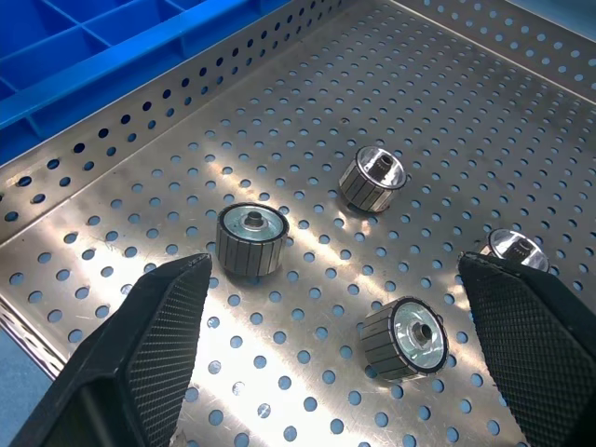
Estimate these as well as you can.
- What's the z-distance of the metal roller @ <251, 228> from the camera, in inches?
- About 7.6 inches.
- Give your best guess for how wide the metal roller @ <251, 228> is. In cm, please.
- 3.5 centimetres
